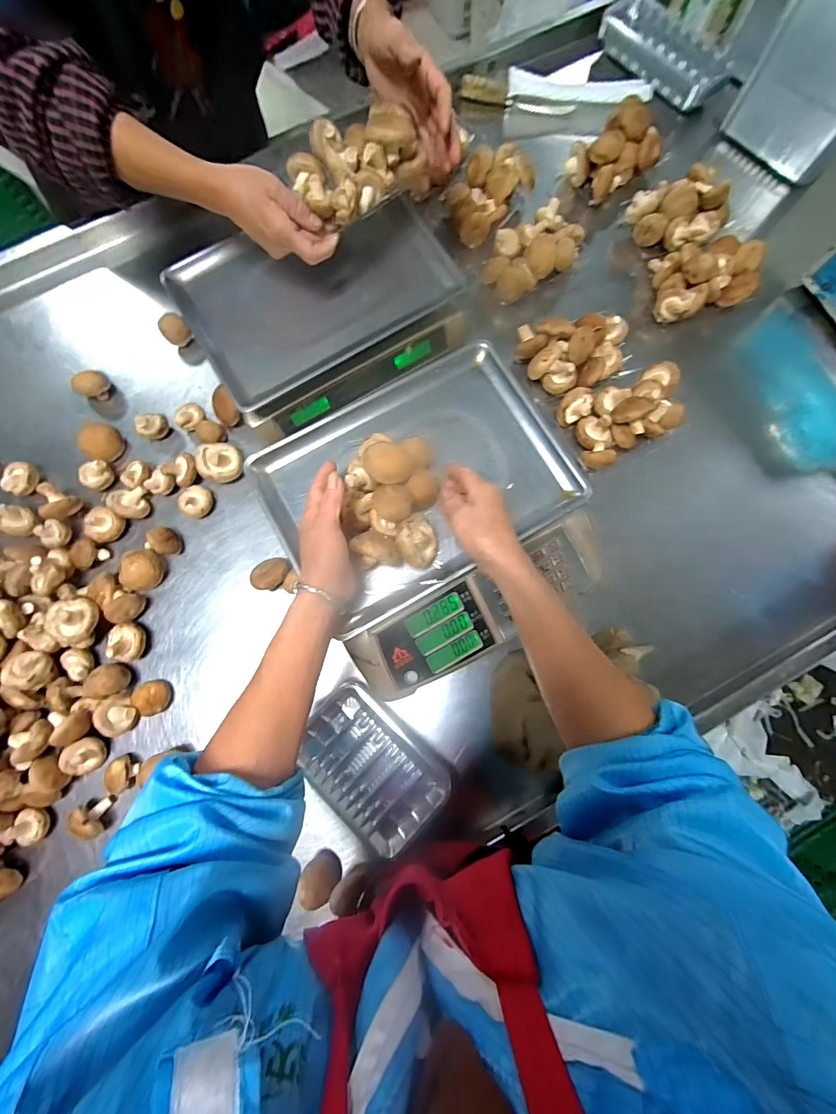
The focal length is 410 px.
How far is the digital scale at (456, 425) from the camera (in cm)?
51.8
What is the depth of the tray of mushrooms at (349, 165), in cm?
47.1
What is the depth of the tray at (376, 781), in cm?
51.4
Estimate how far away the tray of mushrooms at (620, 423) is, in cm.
58.5
